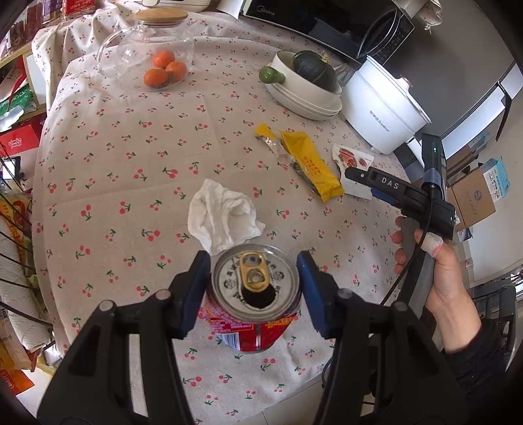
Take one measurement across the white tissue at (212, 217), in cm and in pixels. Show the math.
True size ≈ 7.1 cm
Edge pixels: (188, 231), (249, 198)
Size in the image = √((249 - 188)² + (231 - 198)²) = 69 px
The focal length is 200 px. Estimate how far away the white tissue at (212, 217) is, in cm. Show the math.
Depth = focal length · true size / size in the image = 200 · 7.1 / 69 = 20.6 cm
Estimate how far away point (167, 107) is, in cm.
25.0
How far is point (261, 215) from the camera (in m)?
0.232
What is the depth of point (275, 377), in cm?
15.3
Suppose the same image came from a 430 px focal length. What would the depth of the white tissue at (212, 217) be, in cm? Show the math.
Depth = focal length · true size / size in the image = 430 · 7.1 / 69 = 44.2 cm
